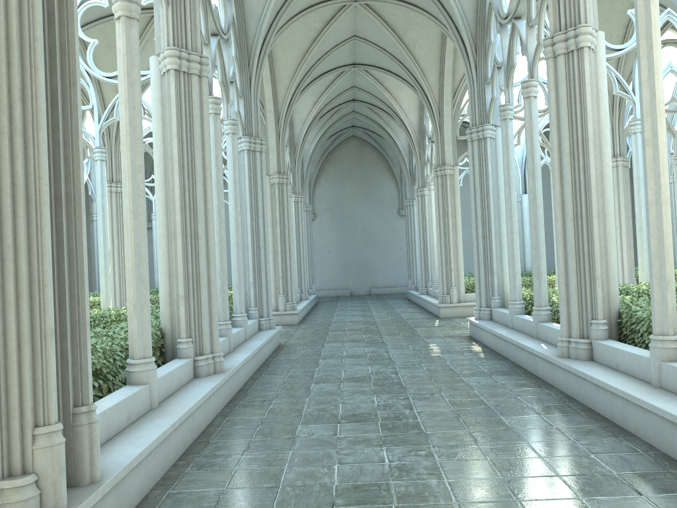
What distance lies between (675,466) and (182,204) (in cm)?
523

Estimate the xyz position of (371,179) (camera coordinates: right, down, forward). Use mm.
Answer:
(1635, -3642, 28708)

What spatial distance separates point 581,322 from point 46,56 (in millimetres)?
5796

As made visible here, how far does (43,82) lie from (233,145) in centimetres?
683

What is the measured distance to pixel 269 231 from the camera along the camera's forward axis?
16.0m

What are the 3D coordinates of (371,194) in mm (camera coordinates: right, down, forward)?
(1634, -2928, 28696)

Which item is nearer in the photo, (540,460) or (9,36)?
(9,36)

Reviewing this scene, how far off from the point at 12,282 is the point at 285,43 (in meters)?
13.2

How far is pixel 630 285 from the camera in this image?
10283 mm

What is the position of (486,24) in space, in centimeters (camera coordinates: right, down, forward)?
(273, -423, 1079)

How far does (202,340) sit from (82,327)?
3.35 metres

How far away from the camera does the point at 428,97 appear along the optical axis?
51.5 ft

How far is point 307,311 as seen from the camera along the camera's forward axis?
63.9 feet

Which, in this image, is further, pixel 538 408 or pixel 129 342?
pixel 538 408

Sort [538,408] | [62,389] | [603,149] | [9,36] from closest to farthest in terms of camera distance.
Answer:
[9,36], [62,389], [538,408], [603,149]

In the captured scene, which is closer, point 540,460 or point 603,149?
point 540,460

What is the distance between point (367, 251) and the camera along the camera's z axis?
1128 inches

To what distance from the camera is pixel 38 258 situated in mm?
2985

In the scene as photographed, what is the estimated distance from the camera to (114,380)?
5.33m

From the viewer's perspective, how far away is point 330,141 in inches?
1082

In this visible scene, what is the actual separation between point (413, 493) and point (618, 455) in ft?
5.63

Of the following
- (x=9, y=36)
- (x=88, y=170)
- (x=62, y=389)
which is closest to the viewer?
(x=9, y=36)

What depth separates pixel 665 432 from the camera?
443 cm
